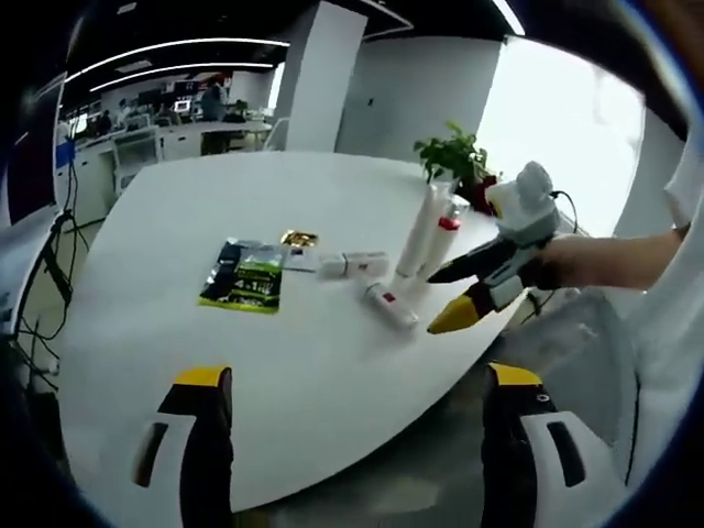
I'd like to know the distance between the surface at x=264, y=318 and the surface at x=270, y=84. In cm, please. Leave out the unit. 625.9
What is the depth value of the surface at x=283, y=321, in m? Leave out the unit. 0.283
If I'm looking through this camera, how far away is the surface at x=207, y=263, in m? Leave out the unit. 0.327
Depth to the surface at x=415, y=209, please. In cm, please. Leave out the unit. 72.9
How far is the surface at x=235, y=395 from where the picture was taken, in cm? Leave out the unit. 18.8
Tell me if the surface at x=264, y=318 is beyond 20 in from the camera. nope
